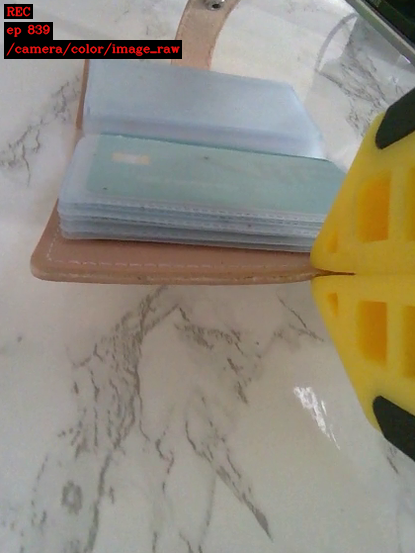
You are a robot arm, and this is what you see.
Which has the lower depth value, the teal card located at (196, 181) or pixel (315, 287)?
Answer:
pixel (315, 287)
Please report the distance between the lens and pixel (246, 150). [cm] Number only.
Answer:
14.7
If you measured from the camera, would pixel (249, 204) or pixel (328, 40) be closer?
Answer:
pixel (249, 204)
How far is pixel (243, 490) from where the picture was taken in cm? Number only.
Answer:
8.5
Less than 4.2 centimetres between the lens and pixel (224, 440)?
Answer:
Nope
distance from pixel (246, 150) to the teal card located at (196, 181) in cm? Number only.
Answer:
4.6
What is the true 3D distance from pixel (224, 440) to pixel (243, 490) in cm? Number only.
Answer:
1.1
